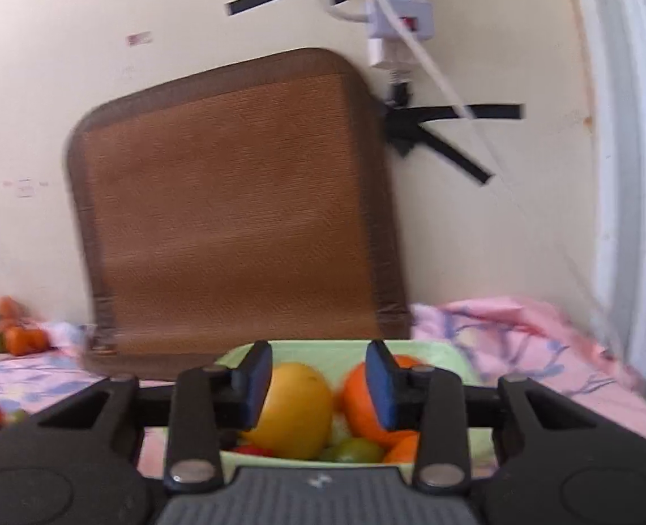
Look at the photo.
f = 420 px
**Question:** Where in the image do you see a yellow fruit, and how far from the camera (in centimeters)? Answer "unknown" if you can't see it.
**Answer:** 295,408, 22.4 cm

